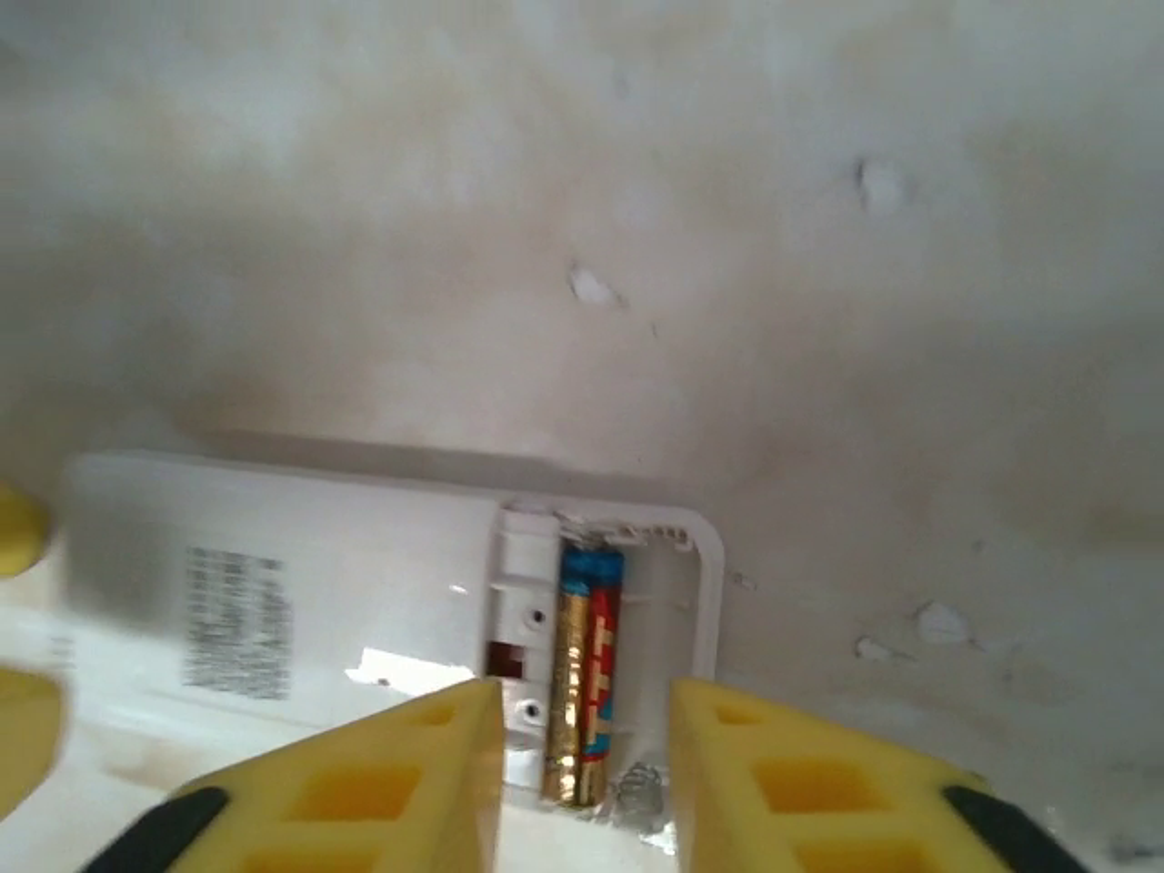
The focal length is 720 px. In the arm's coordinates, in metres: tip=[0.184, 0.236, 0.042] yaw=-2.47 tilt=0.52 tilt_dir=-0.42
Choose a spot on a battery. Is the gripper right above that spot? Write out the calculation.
Battery: at (568, 692)
Going straight down, the gripper lands at: (622, 662)
Offset right in the image ≈ -0.008 m
Offset up in the image ≈ -0.004 m
Image right, in the arm's axes = (cos(yaw), sin(yaw)) = (cos(-2.47), sin(-2.47)) = (-0.783, -0.622)
Image up, in the arm's axes = (-sin(yaw), cos(yaw)) = (0.622, -0.783)
Move = offset right × image right + offset up × image up = -0.008 × (-0.783, -0.622) + (-0.004) × (0.622, -0.783) = (0.004, 0.008) m
Target = tip + move = (0.184, 0.236) + (0.004, 0.008) = (0.188, 0.244) m
Distance to move = √(0.004² + 0.008²) = 0.009 m
Lined up (within 0.02 m)? 0.009 < 0.02, so yes
